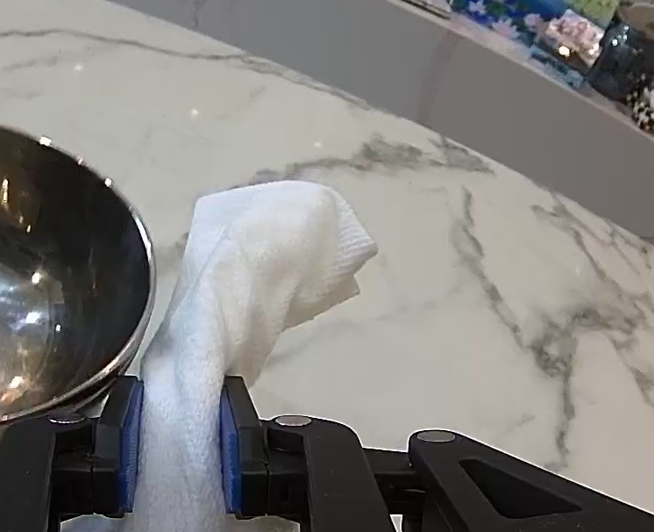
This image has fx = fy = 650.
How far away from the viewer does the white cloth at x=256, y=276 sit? About 15.1 cm
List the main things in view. Metal bowl, white cloth, black gripper, marbled countertop
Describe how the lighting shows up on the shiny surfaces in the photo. Bright spots of light reflect off the shiny surfaces.
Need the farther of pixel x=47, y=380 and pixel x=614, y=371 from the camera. Pixel x=614, y=371
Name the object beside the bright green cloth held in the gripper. The cloth in the gripper is white, not green, and a shiny metal bowl is beside it.
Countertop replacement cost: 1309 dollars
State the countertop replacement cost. The countertop replacement cost is 1309 dollars.
